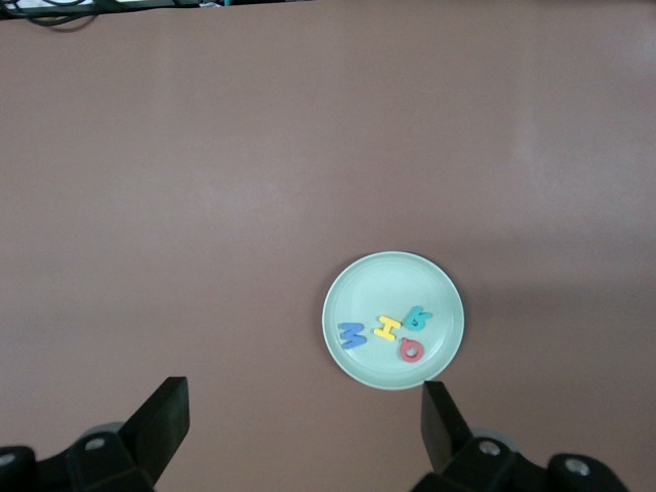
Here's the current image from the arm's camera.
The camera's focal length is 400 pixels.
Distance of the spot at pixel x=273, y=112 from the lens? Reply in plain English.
Looking through the camera, the spot at pixel x=273, y=112 is about 57.4 cm away.
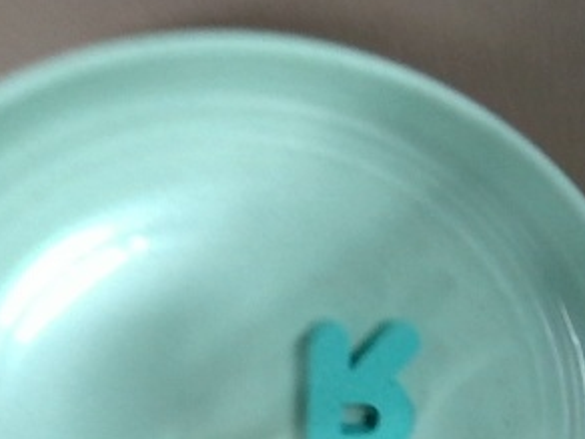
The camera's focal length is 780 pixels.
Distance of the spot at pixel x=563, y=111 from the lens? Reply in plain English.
Looking through the camera, the spot at pixel x=563, y=111 is about 18.1 cm away.
